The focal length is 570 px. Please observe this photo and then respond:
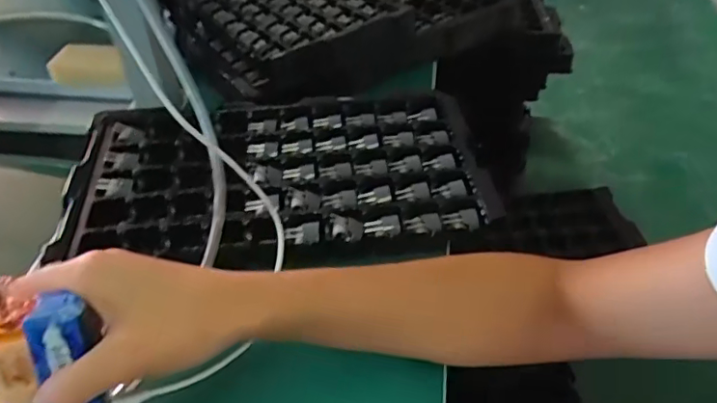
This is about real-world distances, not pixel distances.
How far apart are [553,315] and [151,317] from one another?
24.2 cm

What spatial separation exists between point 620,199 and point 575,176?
16.5cm

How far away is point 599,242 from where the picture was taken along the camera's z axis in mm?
720

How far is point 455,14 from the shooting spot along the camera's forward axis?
0.73 metres

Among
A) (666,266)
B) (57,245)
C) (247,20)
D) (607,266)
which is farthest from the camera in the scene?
(247,20)

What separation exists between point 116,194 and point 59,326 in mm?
225

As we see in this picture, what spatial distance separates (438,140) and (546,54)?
40.9 cm

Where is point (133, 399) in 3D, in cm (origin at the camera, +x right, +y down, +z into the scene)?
(-12.7, 11.2, 32.0)

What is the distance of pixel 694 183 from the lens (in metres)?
1.67

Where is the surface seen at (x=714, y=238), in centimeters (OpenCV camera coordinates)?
(18.3, 1.9, 28.9)

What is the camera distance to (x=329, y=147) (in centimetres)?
54.0

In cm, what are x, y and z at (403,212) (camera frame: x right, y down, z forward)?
(3.8, 0.9, 47.5)

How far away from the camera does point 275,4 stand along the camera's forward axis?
0.71m

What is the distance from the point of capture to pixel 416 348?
0.37 meters

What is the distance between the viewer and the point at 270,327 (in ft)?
1.08

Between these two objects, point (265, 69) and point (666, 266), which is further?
point (265, 69)

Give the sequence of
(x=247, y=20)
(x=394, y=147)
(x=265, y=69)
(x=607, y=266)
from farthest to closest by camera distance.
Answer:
(x=247, y=20) > (x=265, y=69) > (x=394, y=147) > (x=607, y=266)

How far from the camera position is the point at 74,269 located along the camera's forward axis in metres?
0.30

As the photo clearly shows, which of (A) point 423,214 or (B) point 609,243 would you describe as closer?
(A) point 423,214

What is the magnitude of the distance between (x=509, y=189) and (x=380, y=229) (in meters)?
0.80

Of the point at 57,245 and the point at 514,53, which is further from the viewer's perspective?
the point at 514,53

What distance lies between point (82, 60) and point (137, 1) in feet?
0.71

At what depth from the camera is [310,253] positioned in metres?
0.45
